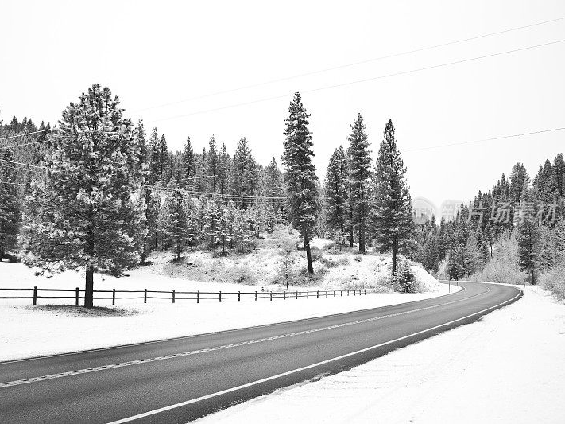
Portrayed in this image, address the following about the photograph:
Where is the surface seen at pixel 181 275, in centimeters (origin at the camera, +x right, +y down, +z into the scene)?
(-1834, 1155, 6598)

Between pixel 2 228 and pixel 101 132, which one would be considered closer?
pixel 101 132

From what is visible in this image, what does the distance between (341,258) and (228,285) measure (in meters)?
17.4

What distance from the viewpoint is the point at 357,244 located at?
233ft

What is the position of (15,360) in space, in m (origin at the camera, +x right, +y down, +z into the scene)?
(-7.68, 4.28, 10.28)

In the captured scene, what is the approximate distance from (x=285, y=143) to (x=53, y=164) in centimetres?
3089

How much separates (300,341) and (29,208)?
55.7 feet

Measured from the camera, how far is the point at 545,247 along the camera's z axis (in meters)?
64.3

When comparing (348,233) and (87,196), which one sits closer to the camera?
(87,196)

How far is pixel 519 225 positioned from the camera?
7502cm

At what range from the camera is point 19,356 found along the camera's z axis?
10769mm

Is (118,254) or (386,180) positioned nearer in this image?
(118,254)

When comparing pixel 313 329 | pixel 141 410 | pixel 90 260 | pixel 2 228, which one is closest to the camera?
pixel 141 410

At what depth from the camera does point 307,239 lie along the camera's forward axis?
46.1 meters

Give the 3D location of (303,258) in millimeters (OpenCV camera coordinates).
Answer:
(3048, 6697, 52445)

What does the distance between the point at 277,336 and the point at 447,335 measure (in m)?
6.92

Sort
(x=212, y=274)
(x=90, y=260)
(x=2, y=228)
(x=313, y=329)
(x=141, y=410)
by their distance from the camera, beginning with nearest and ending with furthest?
(x=141, y=410) < (x=313, y=329) < (x=90, y=260) < (x=2, y=228) < (x=212, y=274)

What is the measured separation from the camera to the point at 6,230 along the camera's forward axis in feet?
142

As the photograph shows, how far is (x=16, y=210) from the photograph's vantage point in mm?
43766

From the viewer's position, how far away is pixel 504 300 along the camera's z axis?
118ft

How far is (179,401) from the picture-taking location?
6.83 meters

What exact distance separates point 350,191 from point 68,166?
4484cm

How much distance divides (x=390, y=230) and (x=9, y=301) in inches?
1467
